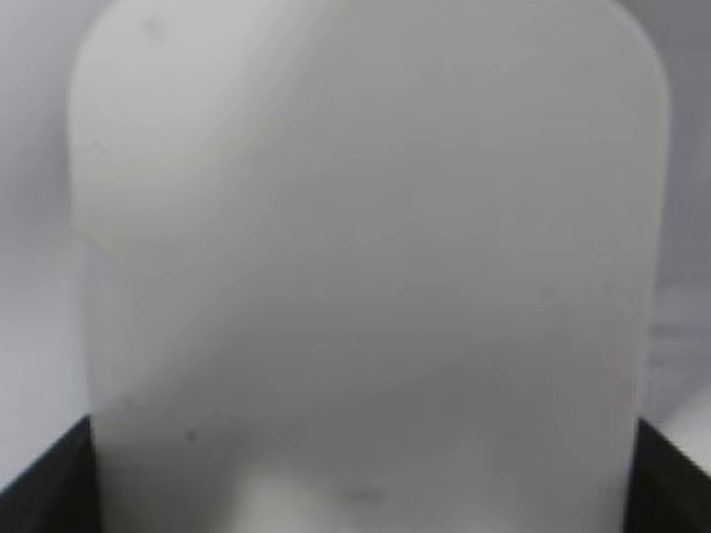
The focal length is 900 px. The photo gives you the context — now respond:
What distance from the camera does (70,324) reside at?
15.0cm

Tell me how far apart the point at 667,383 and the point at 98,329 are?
0.09 metres

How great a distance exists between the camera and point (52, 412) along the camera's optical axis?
15.6cm

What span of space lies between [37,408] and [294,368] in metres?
0.08

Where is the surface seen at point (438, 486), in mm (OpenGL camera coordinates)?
(9, -25, -100)

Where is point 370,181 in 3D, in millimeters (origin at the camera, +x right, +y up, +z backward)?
(2, 9, -93)

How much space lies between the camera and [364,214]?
0.09 m

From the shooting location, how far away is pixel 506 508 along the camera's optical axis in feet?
0.33

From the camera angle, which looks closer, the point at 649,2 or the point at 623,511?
the point at 623,511

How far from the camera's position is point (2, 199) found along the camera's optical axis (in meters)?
0.14

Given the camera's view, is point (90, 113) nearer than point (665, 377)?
Yes

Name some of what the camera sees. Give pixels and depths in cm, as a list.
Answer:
- eraser [361, 241]: 9.4 cm

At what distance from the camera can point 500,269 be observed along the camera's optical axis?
0.10 m

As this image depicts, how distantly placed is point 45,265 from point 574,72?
93 mm

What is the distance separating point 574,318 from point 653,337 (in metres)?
0.05

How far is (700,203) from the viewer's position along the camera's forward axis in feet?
0.43

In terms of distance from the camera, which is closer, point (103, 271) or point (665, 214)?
point (103, 271)

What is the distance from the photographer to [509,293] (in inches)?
3.76
